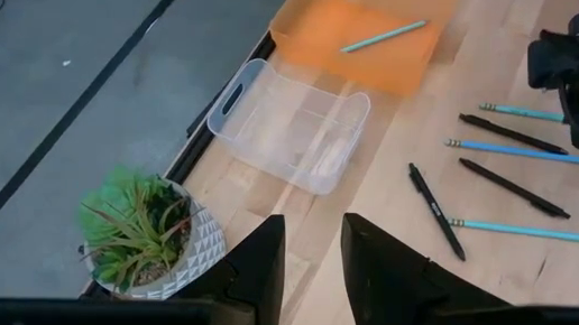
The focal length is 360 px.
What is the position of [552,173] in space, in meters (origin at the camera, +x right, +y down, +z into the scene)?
(0.353, 0.014, 0.492)

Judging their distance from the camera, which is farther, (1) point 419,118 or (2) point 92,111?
(2) point 92,111

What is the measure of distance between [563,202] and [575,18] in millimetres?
231

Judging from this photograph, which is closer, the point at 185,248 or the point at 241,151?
the point at 185,248

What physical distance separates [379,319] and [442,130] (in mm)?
517

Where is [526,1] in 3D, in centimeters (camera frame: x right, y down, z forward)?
(40.9, -27.8, 63.7)

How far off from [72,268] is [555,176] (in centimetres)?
155.7

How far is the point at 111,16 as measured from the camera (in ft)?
6.68

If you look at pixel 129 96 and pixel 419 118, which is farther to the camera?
pixel 129 96

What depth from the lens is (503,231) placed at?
18.31 inches

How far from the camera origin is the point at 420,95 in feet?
1.88

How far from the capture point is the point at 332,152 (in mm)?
545

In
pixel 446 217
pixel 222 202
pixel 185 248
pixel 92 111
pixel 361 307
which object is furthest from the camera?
pixel 92 111

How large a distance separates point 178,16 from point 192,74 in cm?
44.1

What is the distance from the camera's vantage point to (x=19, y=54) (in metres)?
1.99

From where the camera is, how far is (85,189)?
1543mm

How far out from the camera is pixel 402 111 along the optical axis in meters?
0.56

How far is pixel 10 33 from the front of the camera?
2.08 m

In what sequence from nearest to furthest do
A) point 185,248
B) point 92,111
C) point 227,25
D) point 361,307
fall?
point 361,307
point 185,248
point 92,111
point 227,25

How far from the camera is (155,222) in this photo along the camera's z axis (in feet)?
1.18

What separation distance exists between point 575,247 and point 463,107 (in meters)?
0.23

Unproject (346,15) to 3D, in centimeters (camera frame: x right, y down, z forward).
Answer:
(10.3, -27.0, 67.2)

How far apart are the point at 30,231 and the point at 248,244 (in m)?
1.79
